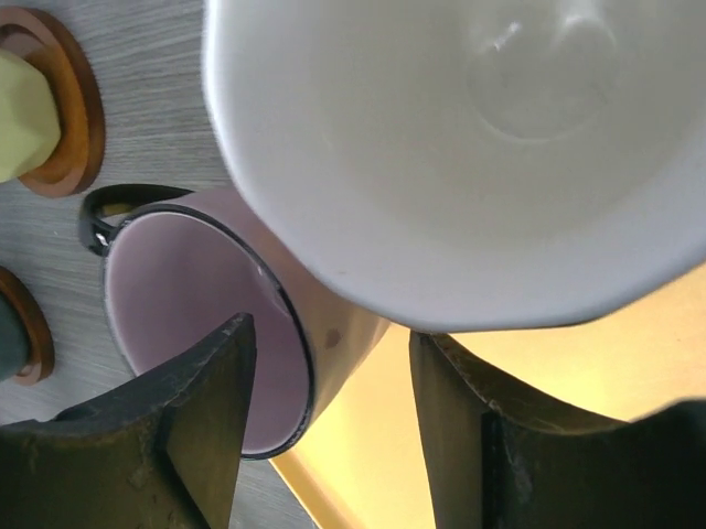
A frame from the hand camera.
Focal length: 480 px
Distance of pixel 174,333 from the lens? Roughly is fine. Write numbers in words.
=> one hundred eighty-one millimetres
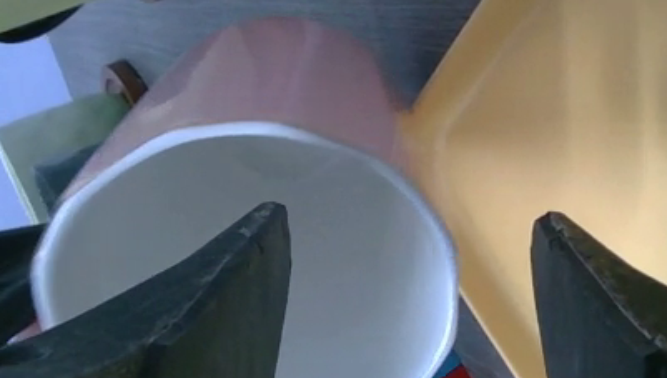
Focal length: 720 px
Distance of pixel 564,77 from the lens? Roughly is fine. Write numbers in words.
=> one hundred seventy-four millimetres
